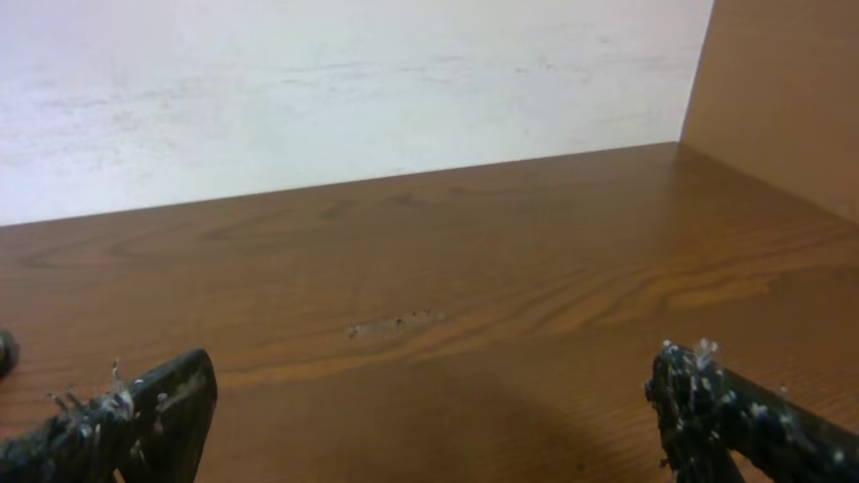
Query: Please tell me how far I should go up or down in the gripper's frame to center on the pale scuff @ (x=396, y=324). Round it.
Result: 0.14 meters down
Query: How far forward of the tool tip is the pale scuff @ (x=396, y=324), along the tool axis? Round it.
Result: 0.23 meters
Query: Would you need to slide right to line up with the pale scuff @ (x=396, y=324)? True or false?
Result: false
